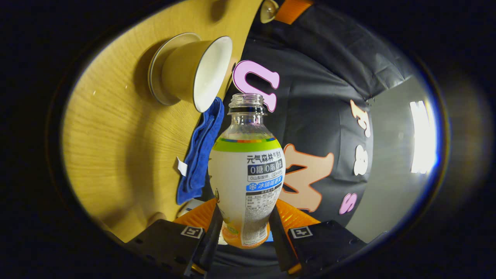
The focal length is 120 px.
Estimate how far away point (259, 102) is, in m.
0.098
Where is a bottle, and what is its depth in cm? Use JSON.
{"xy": [247, 174], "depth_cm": 7.6}
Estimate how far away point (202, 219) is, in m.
0.082
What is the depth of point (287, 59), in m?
0.644
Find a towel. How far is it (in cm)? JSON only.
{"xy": [199, 155], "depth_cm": 35.5}
